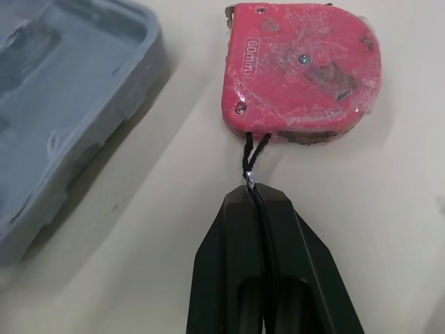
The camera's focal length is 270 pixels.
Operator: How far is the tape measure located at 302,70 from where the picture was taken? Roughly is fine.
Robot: 10 cm.
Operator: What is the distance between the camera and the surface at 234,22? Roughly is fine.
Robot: 11 cm.
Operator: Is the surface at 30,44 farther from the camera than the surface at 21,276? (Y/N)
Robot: Y.
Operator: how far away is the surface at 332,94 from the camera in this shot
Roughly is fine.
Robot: 9 cm.
